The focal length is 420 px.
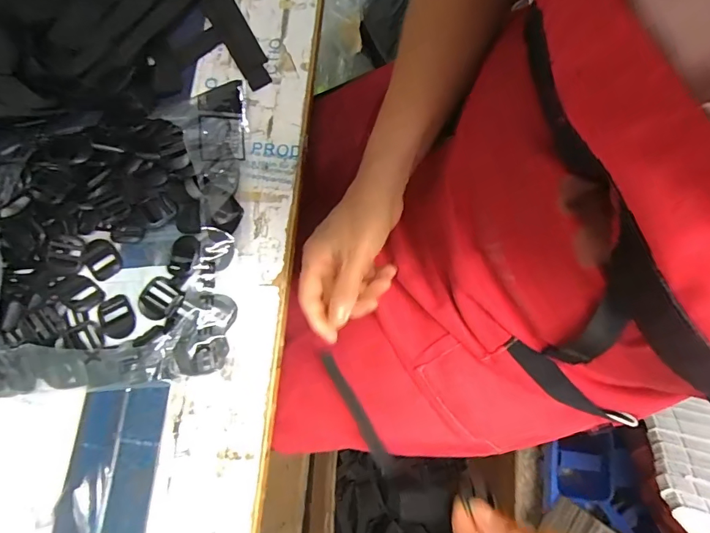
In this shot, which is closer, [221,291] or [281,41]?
[221,291]

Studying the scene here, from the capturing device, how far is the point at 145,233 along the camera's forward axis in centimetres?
40.1

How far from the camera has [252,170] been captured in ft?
1.369

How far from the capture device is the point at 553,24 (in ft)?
0.738

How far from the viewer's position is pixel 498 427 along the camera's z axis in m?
0.414

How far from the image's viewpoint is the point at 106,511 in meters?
0.359

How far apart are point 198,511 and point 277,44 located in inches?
18.03

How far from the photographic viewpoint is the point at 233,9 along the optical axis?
452 millimetres

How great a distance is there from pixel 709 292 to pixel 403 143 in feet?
0.745

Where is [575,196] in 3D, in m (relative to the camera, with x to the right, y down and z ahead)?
(0.137, -0.043, 0.261)

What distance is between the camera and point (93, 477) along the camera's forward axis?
36.4cm

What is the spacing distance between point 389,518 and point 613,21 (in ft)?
3.282

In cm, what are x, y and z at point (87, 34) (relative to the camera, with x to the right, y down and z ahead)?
(-25.8, -22.4, 40.2)

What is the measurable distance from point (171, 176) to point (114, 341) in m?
0.163

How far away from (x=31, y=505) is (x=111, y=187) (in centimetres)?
28.9

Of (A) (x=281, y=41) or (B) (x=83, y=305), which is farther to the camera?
(A) (x=281, y=41)

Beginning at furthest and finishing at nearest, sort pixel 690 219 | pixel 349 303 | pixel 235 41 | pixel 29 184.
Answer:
pixel 235 41 > pixel 29 184 > pixel 349 303 > pixel 690 219

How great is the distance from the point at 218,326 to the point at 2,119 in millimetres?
259

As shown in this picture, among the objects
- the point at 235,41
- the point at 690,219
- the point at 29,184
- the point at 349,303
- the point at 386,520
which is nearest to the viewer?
the point at 690,219

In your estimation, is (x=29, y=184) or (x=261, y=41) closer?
(x=29, y=184)

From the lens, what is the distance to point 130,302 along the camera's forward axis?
0.392 metres

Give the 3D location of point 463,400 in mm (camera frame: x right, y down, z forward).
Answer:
(104, 129, 403)

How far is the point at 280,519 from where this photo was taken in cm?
85.7
